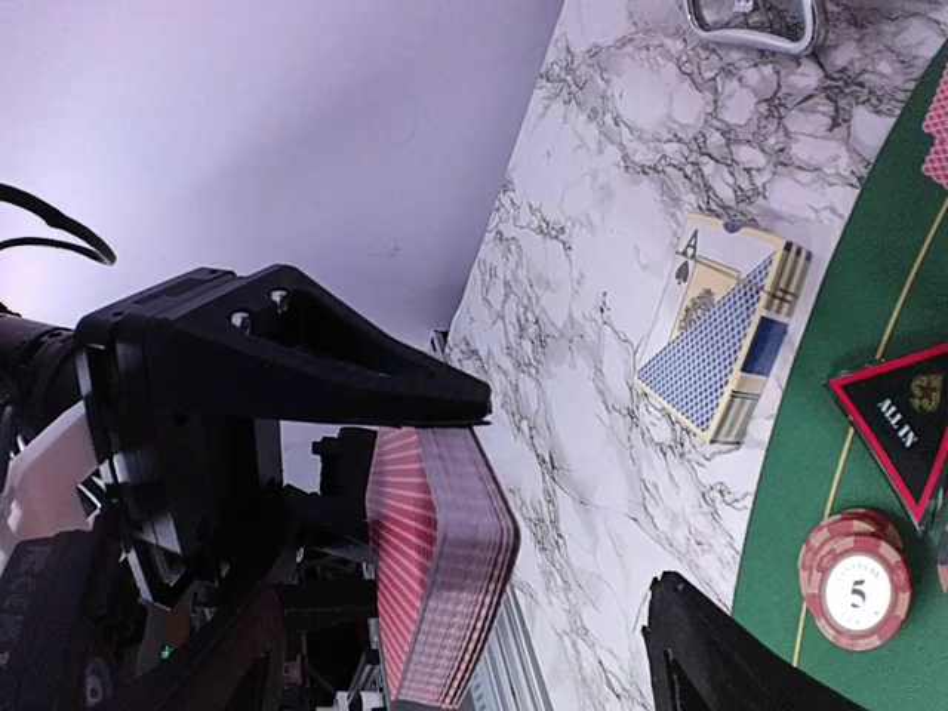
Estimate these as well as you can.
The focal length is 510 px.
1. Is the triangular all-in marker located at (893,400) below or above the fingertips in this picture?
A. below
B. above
B
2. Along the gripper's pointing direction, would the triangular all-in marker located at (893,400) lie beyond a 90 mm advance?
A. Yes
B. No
B
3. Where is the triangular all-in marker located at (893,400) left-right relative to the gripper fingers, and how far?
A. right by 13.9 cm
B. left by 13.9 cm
A
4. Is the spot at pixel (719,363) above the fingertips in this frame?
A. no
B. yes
B
